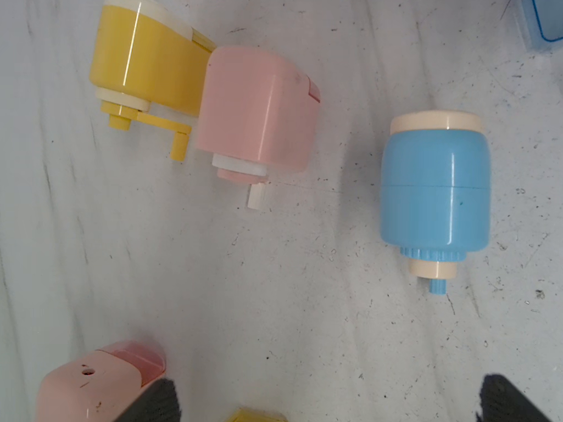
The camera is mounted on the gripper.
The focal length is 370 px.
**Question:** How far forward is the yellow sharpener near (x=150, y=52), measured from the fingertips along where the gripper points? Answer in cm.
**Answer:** ~19.9cm

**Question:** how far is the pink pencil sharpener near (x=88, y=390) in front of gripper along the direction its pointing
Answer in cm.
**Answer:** ~10.5cm

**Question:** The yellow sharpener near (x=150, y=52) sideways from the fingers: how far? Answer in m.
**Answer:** Left 0.106m

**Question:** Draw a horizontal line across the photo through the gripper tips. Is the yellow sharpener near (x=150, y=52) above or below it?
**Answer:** Above

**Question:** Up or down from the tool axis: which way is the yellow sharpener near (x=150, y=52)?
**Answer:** Up

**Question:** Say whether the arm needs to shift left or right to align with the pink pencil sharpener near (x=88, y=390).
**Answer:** Left

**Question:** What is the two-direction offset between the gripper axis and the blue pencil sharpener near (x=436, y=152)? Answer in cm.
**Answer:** Right 6.2cm, then up 2.0cm

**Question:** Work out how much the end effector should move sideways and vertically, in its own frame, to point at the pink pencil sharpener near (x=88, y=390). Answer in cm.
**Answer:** Left 15.2cm, then down 14.9cm

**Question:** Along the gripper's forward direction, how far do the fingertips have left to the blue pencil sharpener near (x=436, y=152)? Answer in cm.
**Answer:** ~10.1cm

